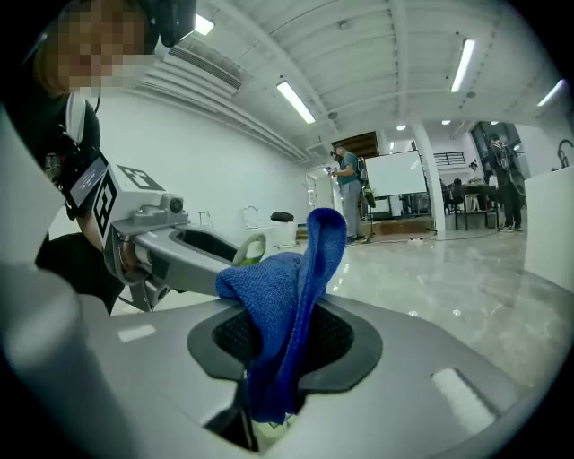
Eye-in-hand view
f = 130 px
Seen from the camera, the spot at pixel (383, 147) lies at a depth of 9.0 feet.
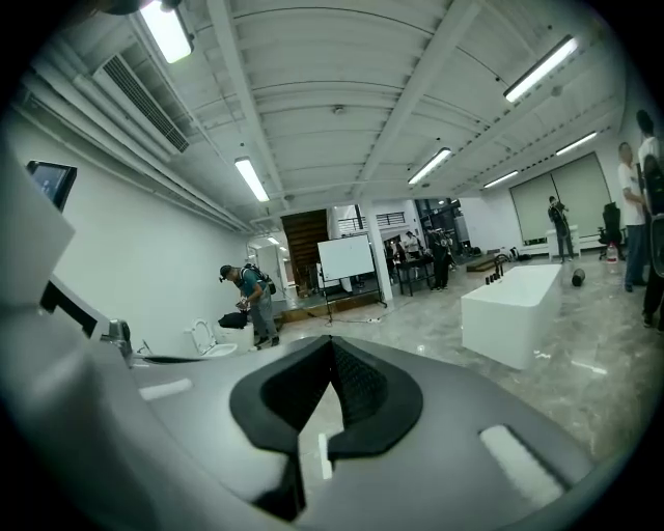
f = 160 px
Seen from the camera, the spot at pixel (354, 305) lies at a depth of 11.9 feet.
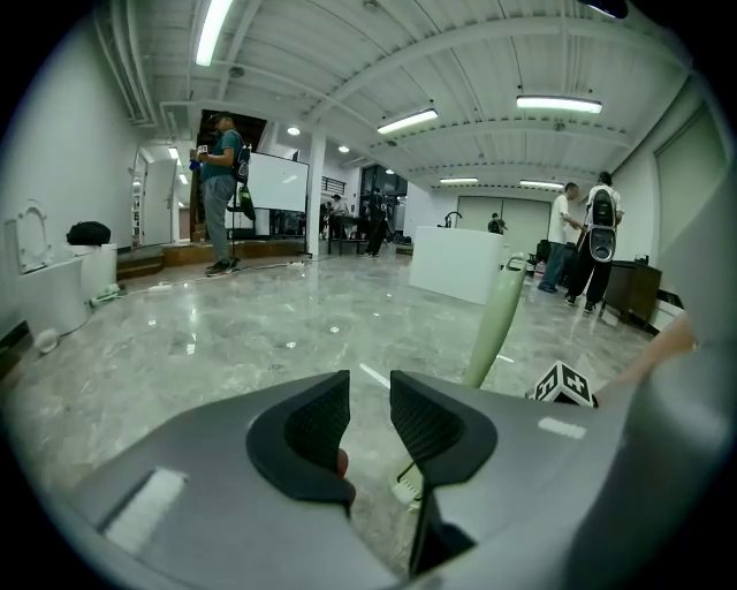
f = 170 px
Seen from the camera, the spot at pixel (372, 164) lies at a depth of 23.7 feet.
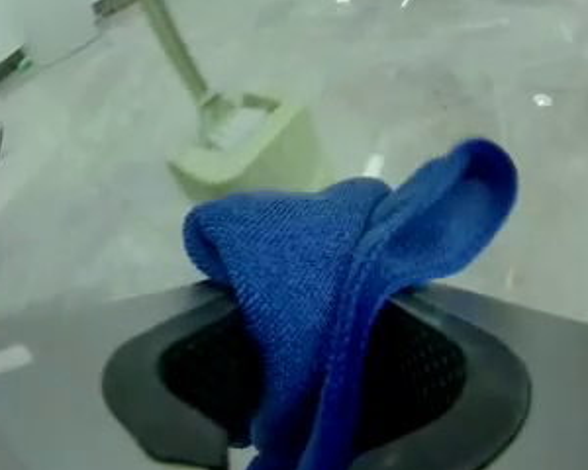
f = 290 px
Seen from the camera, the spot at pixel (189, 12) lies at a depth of 2.5 feet.
